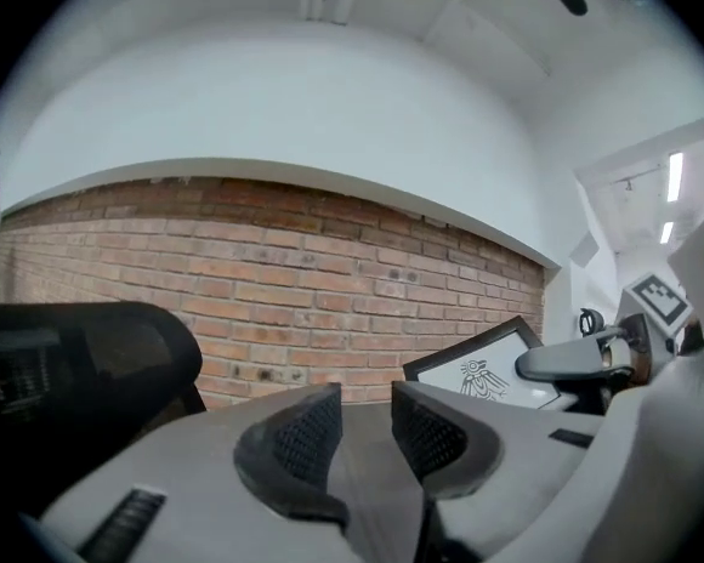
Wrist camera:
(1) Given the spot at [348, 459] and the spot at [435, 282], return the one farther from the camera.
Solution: the spot at [435, 282]
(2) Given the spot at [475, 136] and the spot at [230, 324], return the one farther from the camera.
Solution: the spot at [475, 136]
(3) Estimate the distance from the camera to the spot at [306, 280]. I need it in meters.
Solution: about 0.553 metres
